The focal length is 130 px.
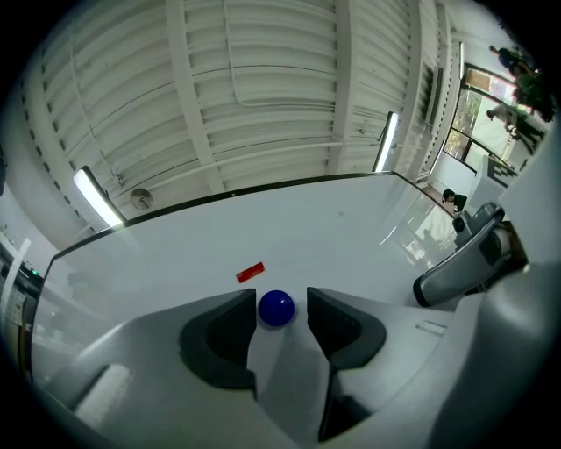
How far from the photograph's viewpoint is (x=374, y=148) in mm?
1832

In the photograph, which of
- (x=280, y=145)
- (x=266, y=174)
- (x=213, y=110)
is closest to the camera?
(x=213, y=110)

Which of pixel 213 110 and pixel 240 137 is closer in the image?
pixel 213 110

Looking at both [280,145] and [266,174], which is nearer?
[280,145]

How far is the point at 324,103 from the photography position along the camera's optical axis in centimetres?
112.7

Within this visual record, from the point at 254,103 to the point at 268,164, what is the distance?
2.148 feet

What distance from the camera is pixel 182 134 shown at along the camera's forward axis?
34.49 inches

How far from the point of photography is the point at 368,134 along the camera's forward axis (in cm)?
161.7

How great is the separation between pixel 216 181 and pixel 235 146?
398 mm

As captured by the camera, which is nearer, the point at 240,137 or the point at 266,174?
the point at 240,137

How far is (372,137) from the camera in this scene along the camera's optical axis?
168.1 cm

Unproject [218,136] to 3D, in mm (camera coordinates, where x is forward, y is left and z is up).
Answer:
(1030, 565, 795)

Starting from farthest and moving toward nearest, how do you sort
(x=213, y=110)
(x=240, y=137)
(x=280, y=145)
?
(x=280, y=145) → (x=240, y=137) → (x=213, y=110)

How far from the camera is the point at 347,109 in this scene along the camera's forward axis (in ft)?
3.549

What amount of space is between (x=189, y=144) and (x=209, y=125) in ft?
0.816

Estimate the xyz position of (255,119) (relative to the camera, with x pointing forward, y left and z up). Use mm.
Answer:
(1047, 230, 966)

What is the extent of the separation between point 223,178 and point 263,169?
0.455 meters

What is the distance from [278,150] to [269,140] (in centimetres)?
23.1

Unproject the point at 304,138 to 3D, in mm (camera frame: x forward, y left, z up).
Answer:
(1353, -282, 968)

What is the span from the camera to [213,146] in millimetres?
1073

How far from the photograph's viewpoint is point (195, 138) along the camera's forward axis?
82.8cm

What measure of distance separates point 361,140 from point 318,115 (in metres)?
0.931

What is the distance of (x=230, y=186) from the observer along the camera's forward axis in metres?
1.439
